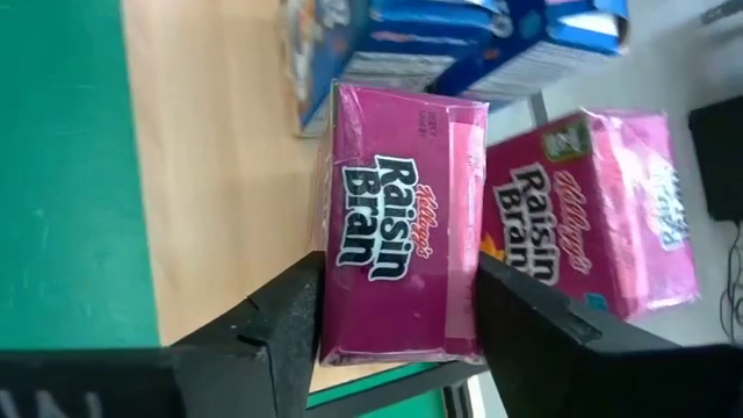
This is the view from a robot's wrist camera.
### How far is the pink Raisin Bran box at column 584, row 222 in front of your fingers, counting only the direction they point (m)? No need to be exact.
About 0.02m.

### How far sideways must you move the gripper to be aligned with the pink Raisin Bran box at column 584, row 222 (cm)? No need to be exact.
6cm right, more or less.

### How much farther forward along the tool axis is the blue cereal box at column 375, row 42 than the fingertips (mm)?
26mm from the fingertips.

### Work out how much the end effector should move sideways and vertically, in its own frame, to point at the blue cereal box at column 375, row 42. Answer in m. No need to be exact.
You'd move 0.01m left and 0.06m up.

